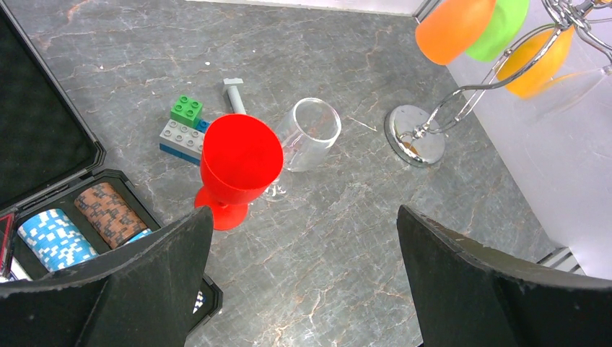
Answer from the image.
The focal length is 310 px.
1. Reading the image line by line, starting at the top like a page of text, which of the red plastic goblet or the grey bolt at x=230, y=82 comes earlier?
the grey bolt
2. If the robot must leave behind whichever item appears nearer the bottom of the photo, which of the red plastic goblet or the grey bolt at x=230, y=82 does it take?
the grey bolt
3. From the camera's view, is it false that the red plastic goblet is to the left of the gripper?
no
